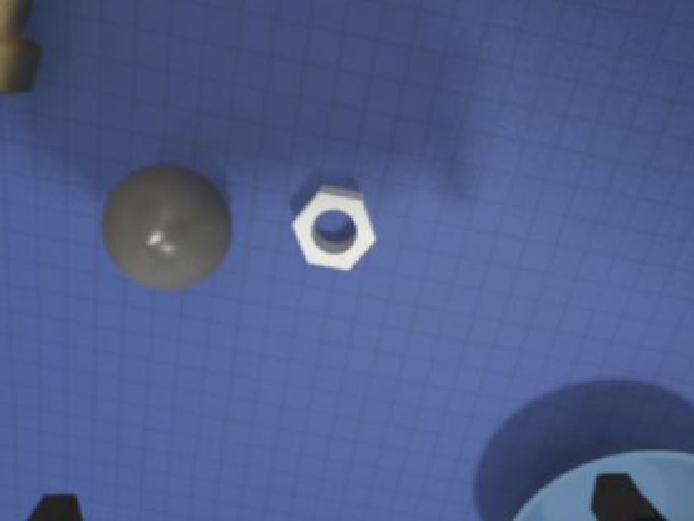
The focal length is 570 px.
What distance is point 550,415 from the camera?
239 mm

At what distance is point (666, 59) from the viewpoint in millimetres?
193

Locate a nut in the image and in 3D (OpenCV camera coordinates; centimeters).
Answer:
[328, 248], at (-0.7, -0.4, 21.1)

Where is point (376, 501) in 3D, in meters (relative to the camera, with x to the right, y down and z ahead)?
(0.014, 0.112, 0.258)

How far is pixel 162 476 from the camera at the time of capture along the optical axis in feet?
0.847

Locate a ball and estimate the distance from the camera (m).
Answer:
(167, 227), 0.176 m

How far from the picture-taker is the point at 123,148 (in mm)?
210

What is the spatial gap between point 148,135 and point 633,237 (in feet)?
0.596

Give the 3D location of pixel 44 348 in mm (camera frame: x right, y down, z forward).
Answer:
(-126, 37, 239)

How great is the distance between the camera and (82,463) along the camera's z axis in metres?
0.257

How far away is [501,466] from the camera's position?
0.817 ft

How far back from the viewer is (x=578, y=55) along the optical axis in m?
0.194

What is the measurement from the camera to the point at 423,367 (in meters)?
0.234
